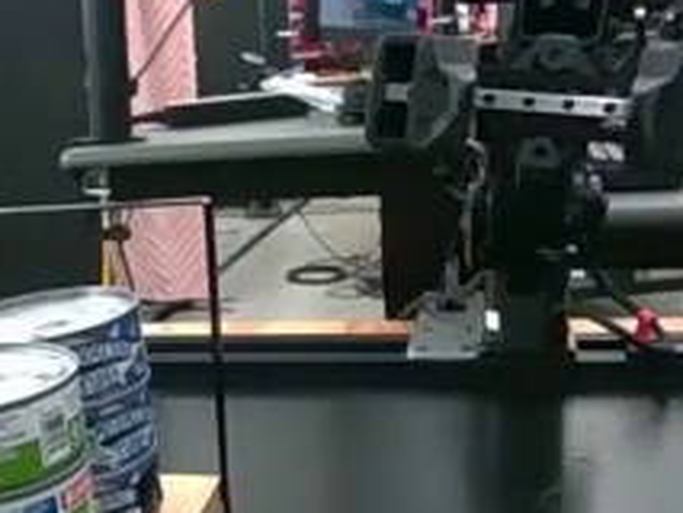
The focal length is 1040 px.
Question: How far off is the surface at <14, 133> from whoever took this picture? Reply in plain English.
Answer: Looks like 342.6cm.

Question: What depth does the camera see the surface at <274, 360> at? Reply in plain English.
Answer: That's 80.7cm.

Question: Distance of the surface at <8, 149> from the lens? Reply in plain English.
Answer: Looks like 343.6cm.

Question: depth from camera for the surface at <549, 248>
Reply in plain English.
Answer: It's about 73.8cm away.

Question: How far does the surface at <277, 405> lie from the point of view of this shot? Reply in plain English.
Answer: 72.4cm.

